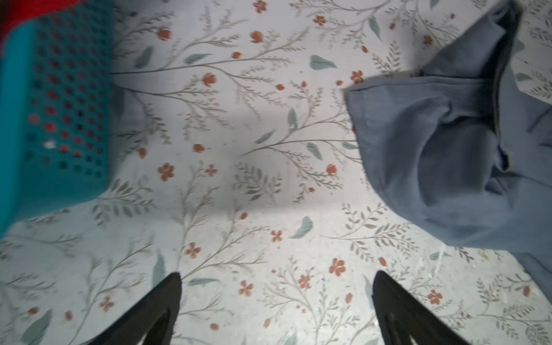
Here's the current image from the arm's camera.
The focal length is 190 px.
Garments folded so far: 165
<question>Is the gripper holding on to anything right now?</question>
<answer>No, the gripper's jaws are open and not holding anything.</answer>
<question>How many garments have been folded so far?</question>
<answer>So far, 165 garments have been folded.</answer>
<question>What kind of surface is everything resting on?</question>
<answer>A white floral-patterned cloth</answer>
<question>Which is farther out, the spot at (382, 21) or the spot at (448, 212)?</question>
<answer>The spot at (382, 21).</answer>
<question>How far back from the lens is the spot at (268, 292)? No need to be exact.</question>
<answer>7 inches.</answer>
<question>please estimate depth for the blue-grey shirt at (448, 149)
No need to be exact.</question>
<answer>7 inches.</answer>
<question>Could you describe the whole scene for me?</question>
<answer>A crumpled blue-grey piece of fabric lies on the right side of a white surface printed with leaves and small orange-brown flowers. At the upper left is part of a teal container with holes in its side and something red in it. Two dark gripper fingers reach in from the bottom edge.</answer>
